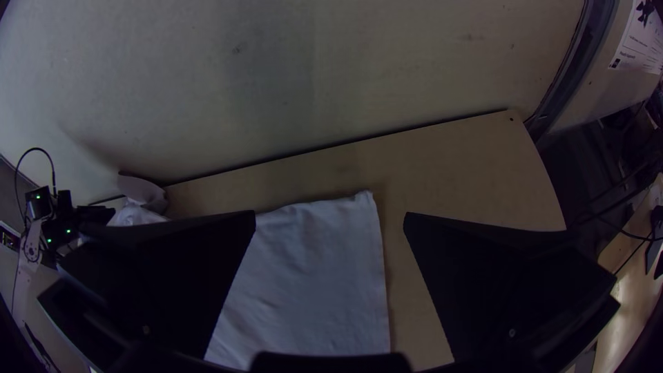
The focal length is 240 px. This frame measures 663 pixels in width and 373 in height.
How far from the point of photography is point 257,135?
33.3cm

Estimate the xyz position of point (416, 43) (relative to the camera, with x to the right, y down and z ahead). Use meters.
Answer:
(0.095, -0.125, 0.226)

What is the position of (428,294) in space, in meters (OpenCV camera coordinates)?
(0.116, 0.162, 0.229)

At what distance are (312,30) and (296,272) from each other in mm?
277

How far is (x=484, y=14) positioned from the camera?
187mm

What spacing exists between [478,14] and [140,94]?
41.9 centimetres

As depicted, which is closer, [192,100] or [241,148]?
[192,100]

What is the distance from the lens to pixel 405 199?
291mm

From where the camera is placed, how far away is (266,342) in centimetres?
22.8

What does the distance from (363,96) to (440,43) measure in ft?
0.386

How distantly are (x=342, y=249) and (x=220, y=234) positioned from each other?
22.3cm

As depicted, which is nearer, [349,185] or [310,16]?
[310,16]

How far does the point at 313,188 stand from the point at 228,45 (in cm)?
21.2

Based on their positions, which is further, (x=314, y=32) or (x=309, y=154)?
(x=309, y=154)

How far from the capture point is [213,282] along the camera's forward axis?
0.067 meters

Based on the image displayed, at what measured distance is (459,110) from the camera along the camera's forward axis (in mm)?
326

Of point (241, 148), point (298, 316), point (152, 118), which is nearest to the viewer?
point (298, 316)

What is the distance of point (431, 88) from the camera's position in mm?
286

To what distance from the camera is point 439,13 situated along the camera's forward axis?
0.634 feet

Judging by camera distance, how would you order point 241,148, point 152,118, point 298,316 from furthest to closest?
point 241,148
point 152,118
point 298,316

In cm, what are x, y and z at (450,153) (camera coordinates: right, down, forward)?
(17.0, -0.6, 30.5)

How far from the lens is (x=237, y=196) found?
1.128ft

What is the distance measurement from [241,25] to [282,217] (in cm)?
24.1
